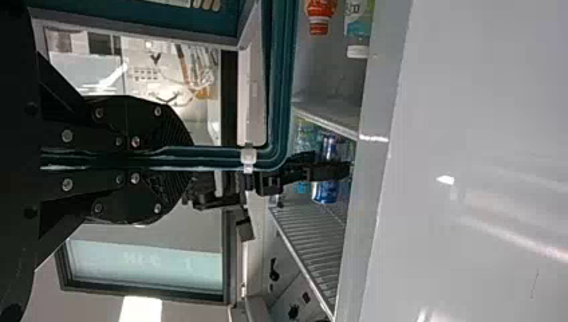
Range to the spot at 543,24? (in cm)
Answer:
24.1
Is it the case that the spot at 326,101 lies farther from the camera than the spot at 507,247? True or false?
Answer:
True.
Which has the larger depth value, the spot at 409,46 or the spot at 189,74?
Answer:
spot at 189,74
